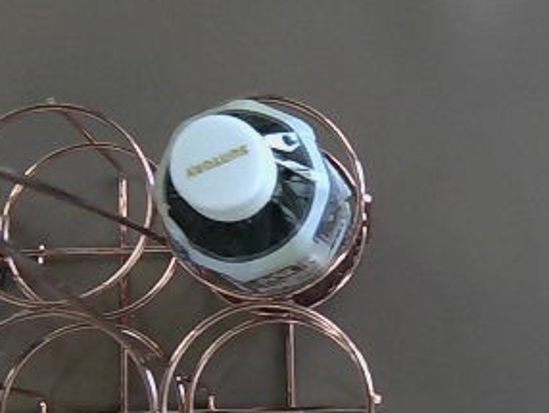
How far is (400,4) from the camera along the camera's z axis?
0.506 metres

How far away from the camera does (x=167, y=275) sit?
18.96 inches

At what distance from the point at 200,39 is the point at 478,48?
0.154m

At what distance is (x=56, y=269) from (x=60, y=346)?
42 mm

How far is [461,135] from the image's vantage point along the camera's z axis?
48.6 centimetres

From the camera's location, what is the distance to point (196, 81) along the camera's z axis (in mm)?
507

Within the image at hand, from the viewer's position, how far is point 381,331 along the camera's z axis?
0.467m

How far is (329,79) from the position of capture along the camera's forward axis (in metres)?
0.500

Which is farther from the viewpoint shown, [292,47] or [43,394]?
[292,47]

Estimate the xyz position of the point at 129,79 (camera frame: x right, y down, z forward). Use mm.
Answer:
(-79, -69, 511)

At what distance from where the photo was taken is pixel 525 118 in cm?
48.5

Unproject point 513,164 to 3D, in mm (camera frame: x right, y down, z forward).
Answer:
(130, -23, 480)

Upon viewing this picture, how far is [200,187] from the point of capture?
0.898 feet

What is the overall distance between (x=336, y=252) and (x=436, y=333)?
0.146 meters

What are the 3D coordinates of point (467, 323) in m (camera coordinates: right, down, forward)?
(0.102, 0.062, 0.463)

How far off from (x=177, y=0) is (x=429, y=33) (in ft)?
0.464

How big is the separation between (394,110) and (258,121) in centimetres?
20.5

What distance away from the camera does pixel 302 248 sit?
0.310m

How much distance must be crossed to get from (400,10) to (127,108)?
16.0 centimetres

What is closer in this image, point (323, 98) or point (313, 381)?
point (313, 381)

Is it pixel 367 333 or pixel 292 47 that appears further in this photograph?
pixel 292 47
